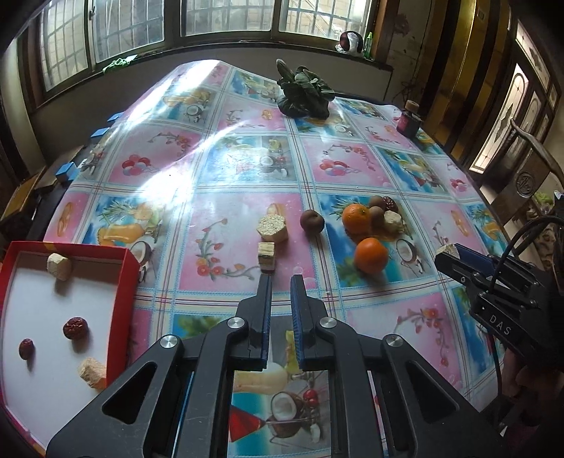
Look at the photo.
Prompt: How wide does the hand have to open to take the brown fruit at [312, 221] in millimeters? Number only.
Response: 24

Prompt: Find a small pale cube and give the pixel.
Response: [265, 253]

Prompt: Does this frame include the dark jar? (Y/N)
Response: Y

